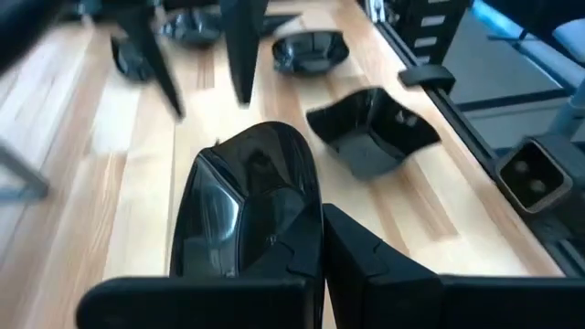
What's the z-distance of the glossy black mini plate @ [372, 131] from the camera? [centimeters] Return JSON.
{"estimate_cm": 29.1}

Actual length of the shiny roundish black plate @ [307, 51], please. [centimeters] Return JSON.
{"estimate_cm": 8.9}

